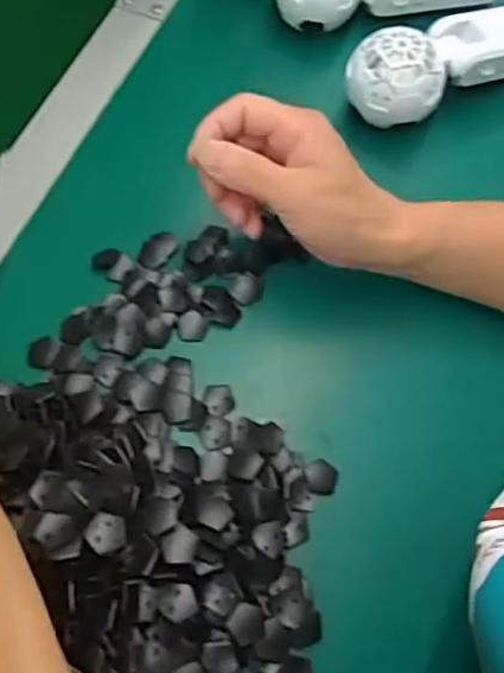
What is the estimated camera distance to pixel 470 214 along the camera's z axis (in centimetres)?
38.2

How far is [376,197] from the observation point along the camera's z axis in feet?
1.209

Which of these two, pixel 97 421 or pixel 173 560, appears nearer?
pixel 173 560

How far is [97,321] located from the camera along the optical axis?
16.00 inches

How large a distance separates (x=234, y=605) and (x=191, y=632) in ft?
0.077

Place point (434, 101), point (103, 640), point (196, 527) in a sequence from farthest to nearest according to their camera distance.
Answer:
point (434, 101) → point (196, 527) → point (103, 640)

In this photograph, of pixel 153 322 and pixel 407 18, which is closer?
pixel 153 322

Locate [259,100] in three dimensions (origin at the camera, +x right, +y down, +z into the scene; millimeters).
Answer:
(4, -125, 362)

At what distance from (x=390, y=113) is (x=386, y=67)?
0.098ft

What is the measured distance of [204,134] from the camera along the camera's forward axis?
0.365 meters

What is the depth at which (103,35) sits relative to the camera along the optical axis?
49.8cm

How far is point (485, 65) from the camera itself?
18.42 inches

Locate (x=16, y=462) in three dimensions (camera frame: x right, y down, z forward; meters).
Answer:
(-0.121, 0.064, 0.355)

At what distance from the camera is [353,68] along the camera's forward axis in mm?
460

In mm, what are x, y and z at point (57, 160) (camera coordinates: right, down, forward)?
(-135, -122, 473)

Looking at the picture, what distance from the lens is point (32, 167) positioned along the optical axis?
46.4 centimetres

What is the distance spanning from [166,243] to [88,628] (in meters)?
0.223

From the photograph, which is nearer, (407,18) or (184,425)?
(184,425)

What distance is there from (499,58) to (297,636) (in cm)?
38.5

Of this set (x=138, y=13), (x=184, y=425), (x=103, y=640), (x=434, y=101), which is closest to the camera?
(x=103, y=640)

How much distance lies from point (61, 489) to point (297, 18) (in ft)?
1.195

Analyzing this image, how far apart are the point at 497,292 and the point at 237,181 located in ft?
0.531

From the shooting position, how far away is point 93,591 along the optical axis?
321 millimetres
